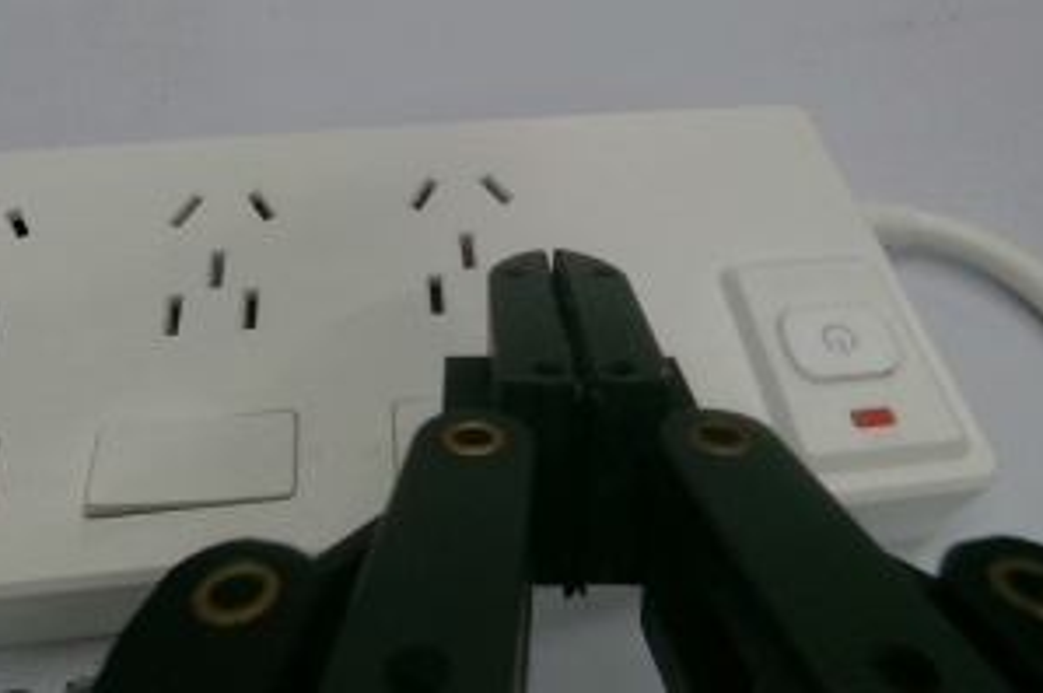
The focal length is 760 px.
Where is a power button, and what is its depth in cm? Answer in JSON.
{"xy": [841, 341], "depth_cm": 12.6}
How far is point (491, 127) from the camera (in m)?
0.156
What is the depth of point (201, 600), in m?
0.058
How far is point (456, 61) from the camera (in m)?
0.208
